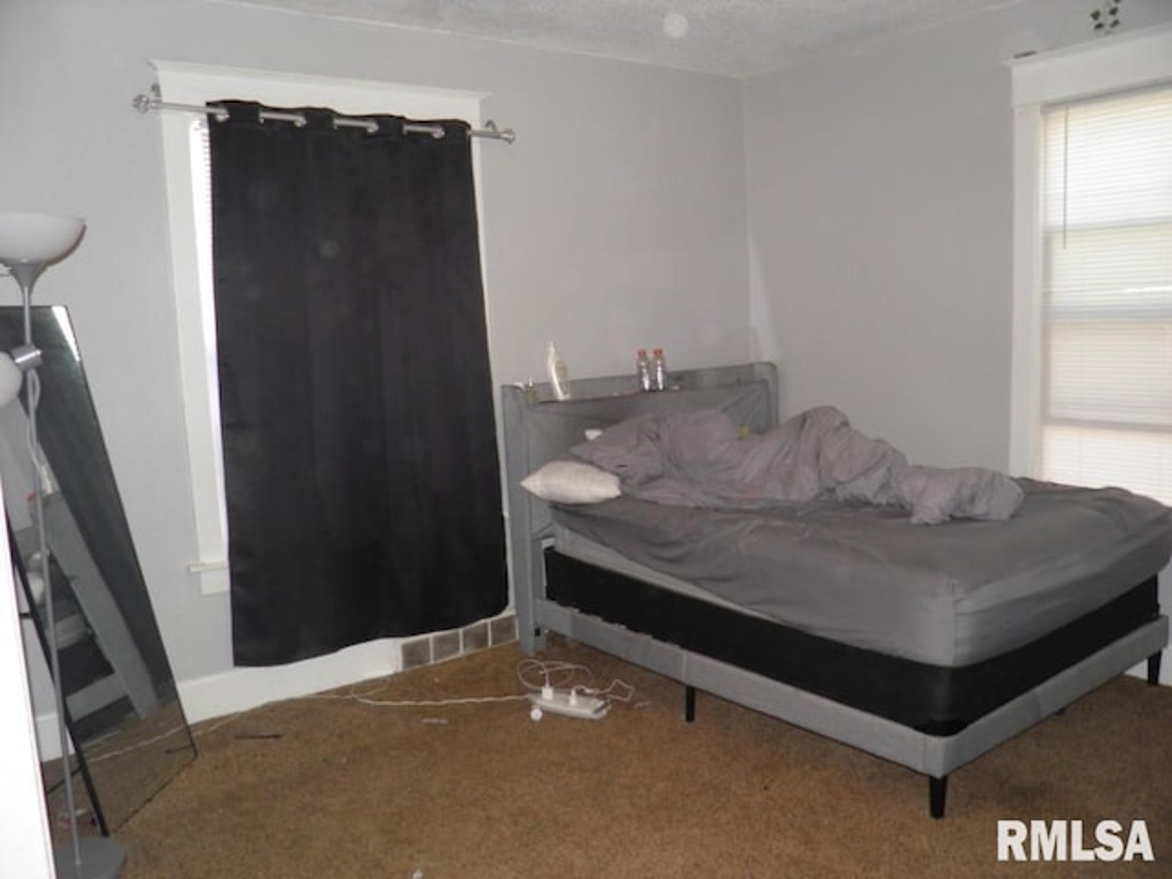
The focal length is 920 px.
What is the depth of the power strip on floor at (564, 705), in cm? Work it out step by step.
Edges: (531, 702), (608, 702)
Physical size ≈ 26.5 cm
Apparent size = 608 − 531 = 77 px
Distance from the camera = focal length × physical size / apparent size = 920 × 26.5 / 77 = 316.6 cm
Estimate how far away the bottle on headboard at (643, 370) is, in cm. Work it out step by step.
Edges: (642, 348), (646, 391)
Physical size ≈ 19.6 cm
Apparent size = √((646 − 642)² + (391 − 348)²) = 43 px
Distance from the camera = focal length × physical size / apparent size = 920 × 19.6 / 43 = 419.3 cm
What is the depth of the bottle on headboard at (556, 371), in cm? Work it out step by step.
Edges: (551, 341), (560, 400)
Physical size ≈ 25.0 cm
Apparent size = √((560 − 551)² + (400 − 341)²) = 60 px
Distance from the camera = focal length × physical size / apparent size = 920 × 25.0 / 60 = 383.3 cm
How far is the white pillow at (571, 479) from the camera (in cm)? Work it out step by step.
Edges: (520, 482), (620, 482)
Physical size ≈ 36.6 cm
Apparent size = 620 − 520 = 100 px
Distance from the camera = focal length × physical size / apparent size = 920 × 36.6 / 100 = 336.7 cm
